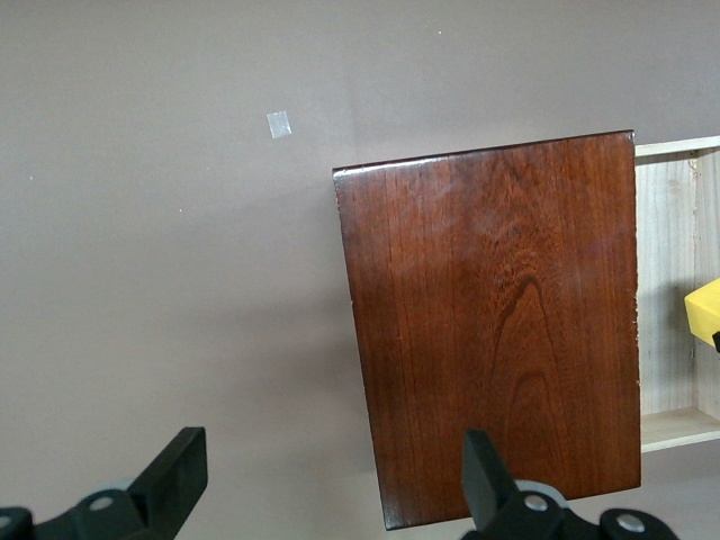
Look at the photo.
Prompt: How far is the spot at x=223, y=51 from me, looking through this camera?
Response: Roughly 52.6 cm.

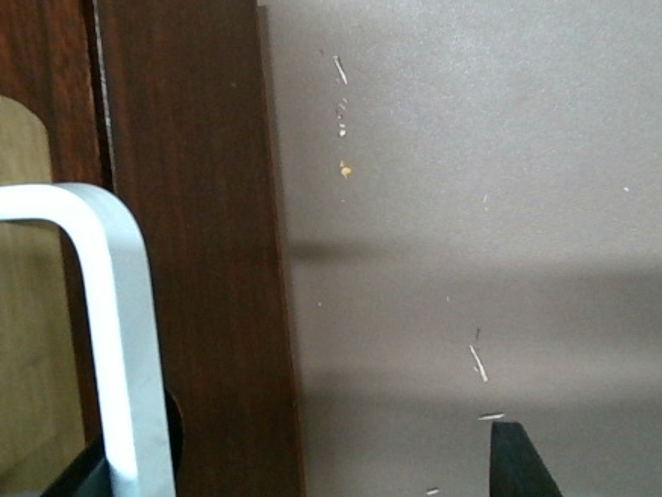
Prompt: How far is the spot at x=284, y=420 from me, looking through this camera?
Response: Roughly 26.9 cm.

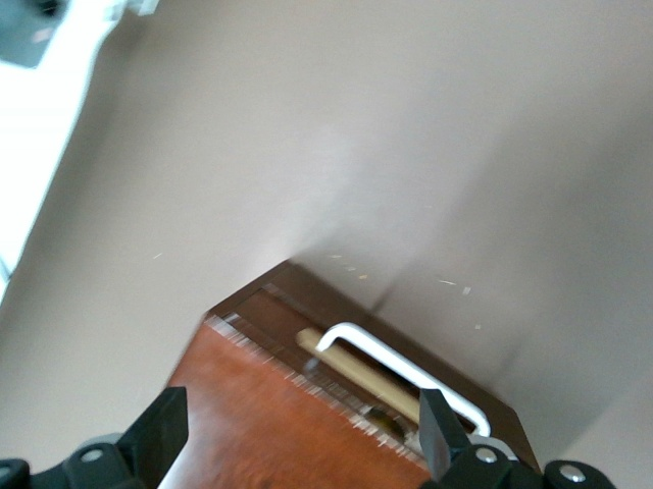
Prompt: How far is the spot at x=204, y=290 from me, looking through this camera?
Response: Roughly 54.5 cm.

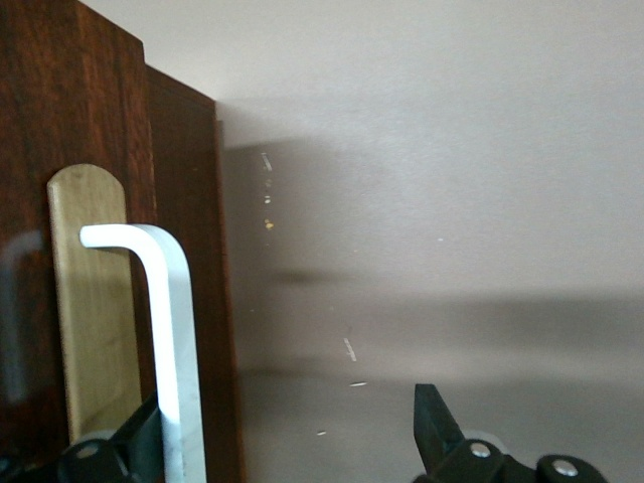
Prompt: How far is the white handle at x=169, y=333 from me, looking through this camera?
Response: Roughly 12.1 cm.

